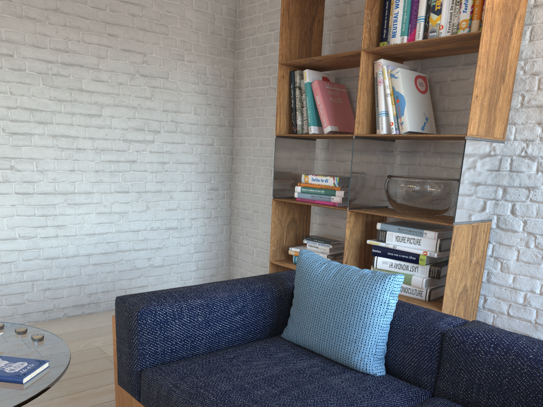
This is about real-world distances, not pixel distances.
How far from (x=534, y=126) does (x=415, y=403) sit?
5.03 ft

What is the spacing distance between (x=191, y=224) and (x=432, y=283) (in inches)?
85.6

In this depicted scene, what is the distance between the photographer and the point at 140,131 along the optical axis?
3.78m

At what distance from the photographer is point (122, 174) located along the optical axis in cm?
371

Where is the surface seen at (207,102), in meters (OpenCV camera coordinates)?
(-0.50, -0.78, 4.13)

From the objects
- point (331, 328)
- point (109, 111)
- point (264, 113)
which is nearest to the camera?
point (331, 328)

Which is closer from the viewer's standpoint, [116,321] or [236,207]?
[116,321]

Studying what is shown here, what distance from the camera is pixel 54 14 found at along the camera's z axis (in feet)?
11.0

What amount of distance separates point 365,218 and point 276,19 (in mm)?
1769

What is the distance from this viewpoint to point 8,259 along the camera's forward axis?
3.25m

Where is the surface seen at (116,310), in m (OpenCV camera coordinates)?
(-0.61, 0.42, 1.93)

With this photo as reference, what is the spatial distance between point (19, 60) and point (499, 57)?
2.71m

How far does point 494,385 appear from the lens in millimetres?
1557

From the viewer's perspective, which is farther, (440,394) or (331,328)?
(331,328)

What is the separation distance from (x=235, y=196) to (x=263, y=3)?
147 centimetres

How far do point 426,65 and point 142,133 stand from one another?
2.02m

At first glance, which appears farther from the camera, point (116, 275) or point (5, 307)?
point (116, 275)

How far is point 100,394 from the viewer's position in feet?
7.82

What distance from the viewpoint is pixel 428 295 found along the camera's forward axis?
2530 mm

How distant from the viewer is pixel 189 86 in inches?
158

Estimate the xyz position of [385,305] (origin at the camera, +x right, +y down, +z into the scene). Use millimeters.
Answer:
(423, 377, 1810)

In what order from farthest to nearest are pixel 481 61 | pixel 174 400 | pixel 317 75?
pixel 317 75 > pixel 481 61 > pixel 174 400

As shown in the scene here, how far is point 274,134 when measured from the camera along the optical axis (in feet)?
12.9
